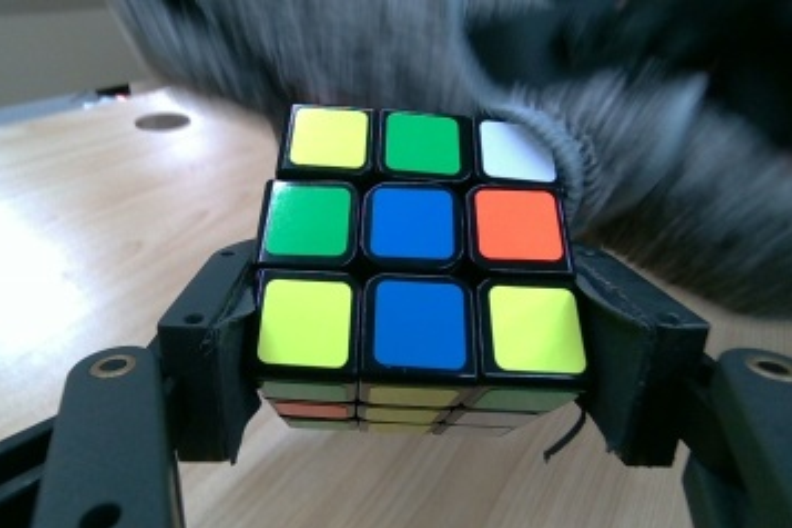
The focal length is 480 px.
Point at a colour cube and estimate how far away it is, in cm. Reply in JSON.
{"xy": [420, 327], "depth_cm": 8.1}
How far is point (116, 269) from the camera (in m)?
0.263
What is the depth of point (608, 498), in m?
0.172
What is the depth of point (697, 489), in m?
0.064
